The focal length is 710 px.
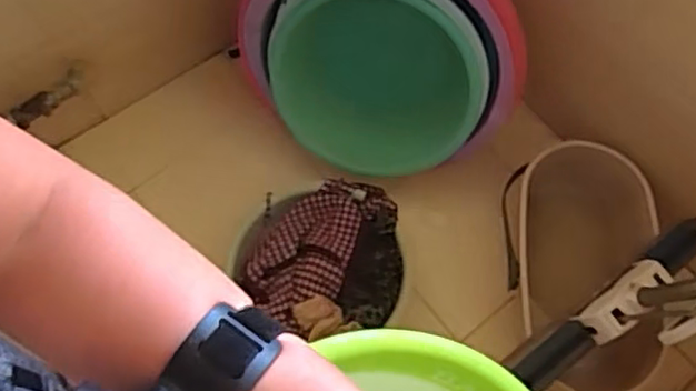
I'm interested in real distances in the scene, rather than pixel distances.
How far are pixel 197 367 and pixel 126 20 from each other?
3.404 feet

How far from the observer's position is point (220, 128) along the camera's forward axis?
137.0 cm

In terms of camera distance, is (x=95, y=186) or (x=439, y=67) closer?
(x=95, y=186)

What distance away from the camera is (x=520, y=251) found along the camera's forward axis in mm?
1280

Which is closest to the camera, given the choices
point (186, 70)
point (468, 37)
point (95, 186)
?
point (95, 186)

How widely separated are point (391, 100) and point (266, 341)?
956 mm

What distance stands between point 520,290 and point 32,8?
927mm

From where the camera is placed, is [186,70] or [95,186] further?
[186,70]

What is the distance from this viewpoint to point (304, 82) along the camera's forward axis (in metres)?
1.26

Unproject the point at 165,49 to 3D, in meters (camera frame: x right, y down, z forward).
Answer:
(-0.342, -0.277, 1.337)

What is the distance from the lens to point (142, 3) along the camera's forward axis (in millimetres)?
1219

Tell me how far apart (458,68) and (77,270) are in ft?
3.12

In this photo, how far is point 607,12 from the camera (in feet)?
3.85

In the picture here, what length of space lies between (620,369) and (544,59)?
0.58 m

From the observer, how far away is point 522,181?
129.5cm

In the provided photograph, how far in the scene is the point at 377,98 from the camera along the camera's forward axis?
1.25m

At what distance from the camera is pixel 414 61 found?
1.19 metres

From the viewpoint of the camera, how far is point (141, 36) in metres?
1.27

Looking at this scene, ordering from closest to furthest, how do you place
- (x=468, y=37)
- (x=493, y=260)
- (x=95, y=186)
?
(x=95, y=186)
(x=468, y=37)
(x=493, y=260)

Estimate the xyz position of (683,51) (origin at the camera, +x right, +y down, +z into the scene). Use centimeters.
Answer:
(55.6, -23.8, 112.2)

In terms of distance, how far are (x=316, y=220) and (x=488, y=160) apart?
1.149 ft

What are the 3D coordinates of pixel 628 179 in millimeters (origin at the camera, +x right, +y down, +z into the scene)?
(485, -28, 1195)

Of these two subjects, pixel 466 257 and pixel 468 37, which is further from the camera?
pixel 466 257
